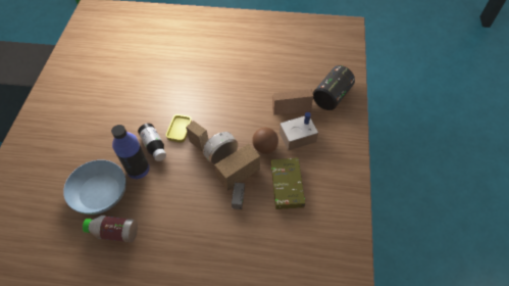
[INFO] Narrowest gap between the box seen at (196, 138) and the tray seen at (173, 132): 1.3cm
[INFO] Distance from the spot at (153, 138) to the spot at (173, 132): 7.5cm
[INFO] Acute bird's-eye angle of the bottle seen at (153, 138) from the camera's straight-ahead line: 29 degrees
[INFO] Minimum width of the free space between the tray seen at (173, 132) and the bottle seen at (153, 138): 1.7cm
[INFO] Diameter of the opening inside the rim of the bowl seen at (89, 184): 14.1cm
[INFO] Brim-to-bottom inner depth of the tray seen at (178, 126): 1.1cm
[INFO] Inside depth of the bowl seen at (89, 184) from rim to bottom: 3.1cm
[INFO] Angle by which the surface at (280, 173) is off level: 0 degrees
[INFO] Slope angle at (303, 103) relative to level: 90 degrees
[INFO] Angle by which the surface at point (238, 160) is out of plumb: 90 degrees
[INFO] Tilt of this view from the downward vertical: 35 degrees
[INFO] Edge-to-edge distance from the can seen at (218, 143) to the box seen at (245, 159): 2.0cm
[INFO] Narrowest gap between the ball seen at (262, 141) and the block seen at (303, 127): 1.9cm
